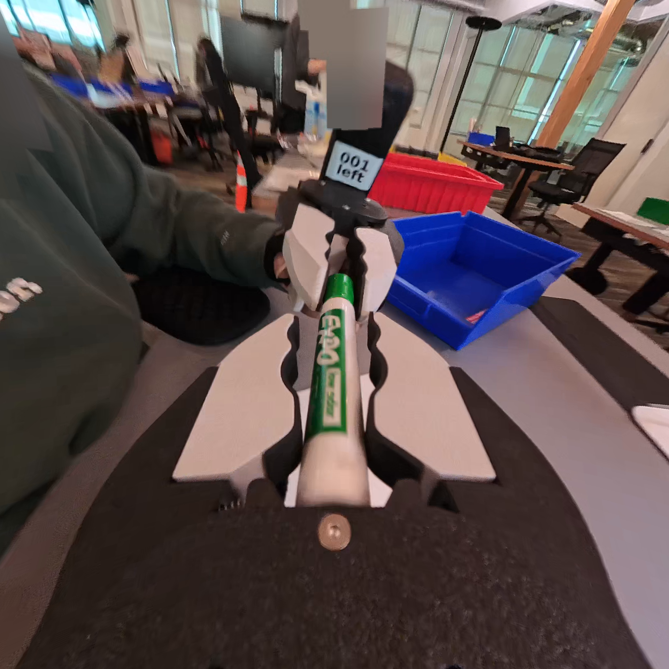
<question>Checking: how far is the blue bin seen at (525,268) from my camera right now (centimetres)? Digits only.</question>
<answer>51.7</answer>
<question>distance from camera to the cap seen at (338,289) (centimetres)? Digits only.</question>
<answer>14.4</answer>
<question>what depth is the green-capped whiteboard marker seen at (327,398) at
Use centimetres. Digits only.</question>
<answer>8.4</answer>
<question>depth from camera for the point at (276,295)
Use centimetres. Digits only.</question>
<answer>41.2</answer>
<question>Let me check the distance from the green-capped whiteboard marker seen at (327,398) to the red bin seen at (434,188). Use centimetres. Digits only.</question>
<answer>82.5</answer>
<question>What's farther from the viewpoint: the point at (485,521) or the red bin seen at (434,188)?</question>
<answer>red bin seen at (434,188)</answer>
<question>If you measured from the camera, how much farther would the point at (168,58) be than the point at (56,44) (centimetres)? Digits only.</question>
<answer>228.5</answer>
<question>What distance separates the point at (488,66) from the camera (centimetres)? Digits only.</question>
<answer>484.9</answer>
